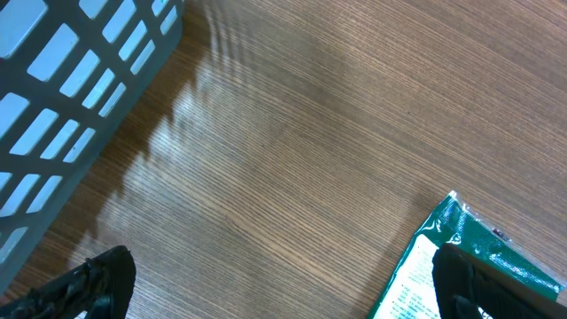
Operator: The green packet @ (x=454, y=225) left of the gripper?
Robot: no
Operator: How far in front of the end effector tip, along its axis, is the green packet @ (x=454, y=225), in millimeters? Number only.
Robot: 128
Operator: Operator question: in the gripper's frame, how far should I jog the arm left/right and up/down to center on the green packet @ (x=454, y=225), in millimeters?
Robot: right: 148 and down: 88
